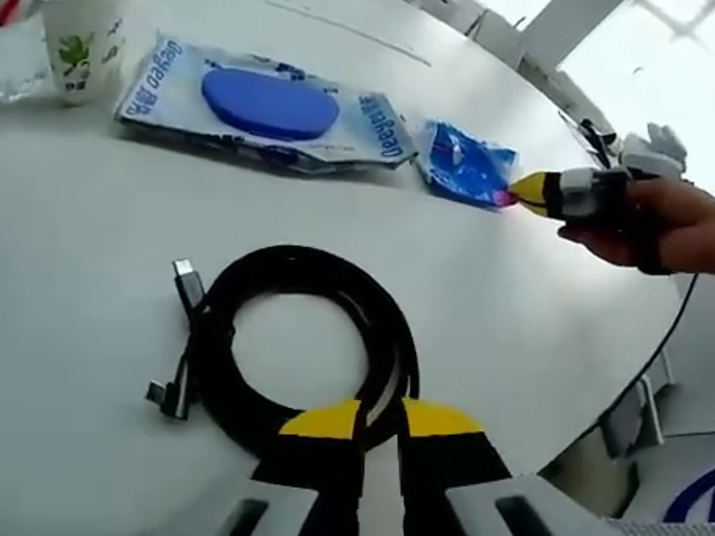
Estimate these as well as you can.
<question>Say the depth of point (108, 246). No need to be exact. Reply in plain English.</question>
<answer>About 13 cm.</answer>
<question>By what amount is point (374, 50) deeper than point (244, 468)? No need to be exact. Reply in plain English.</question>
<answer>27 cm.</answer>
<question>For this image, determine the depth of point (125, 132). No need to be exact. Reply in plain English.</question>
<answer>Approximately 15 cm.</answer>
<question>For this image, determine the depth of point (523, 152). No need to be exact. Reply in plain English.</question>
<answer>Looks like 47 cm.</answer>
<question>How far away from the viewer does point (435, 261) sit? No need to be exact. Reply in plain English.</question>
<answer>Point (435, 261) sits about 23 cm away.</answer>
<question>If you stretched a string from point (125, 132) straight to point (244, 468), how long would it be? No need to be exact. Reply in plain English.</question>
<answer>About 19 cm.</answer>
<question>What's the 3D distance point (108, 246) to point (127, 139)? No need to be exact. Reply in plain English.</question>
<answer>Estimated: 7 cm.</answer>
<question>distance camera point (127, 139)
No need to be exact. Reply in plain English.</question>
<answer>Maybe 15 cm.</answer>
